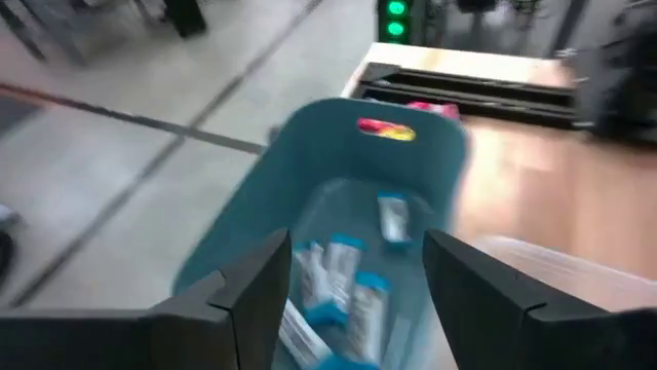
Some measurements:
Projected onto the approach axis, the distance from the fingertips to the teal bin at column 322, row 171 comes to 0.293 m.
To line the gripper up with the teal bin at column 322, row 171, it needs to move 0.021 m to the left.
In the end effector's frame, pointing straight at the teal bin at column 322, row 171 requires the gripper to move down.
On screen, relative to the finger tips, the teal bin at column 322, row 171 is higher.
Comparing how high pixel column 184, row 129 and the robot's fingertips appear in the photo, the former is higher.
